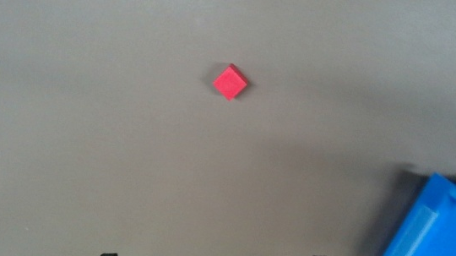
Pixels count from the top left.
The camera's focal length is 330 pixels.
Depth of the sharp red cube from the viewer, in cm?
44.9

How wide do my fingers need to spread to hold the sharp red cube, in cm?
3.8

